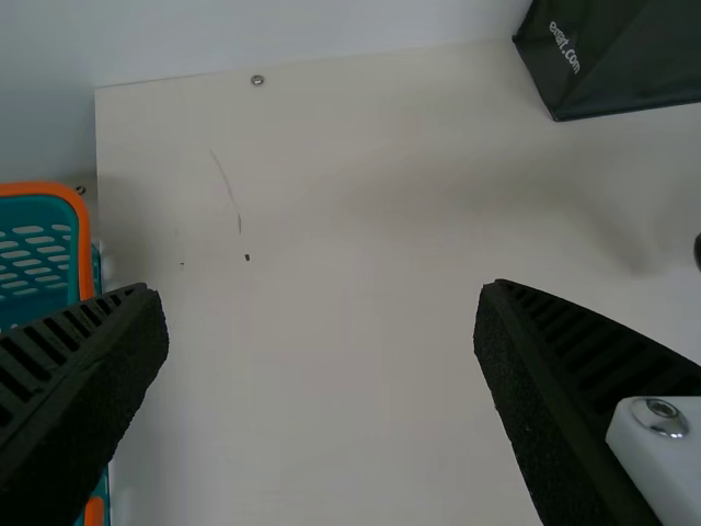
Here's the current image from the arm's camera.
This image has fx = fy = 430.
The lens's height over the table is 37.0 centimetres.
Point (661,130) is 0.0 centimetres above the table.
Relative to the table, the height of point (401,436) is 0.0 centimetres.
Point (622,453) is 30.3 centimetres above the table.
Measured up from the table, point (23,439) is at 29.7 centimetres.
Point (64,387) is 28.9 centimetres above the table.
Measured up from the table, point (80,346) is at 28.2 centimetres.
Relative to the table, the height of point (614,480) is 30.4 centimetres.
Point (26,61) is 4.3 centimetres above the table.
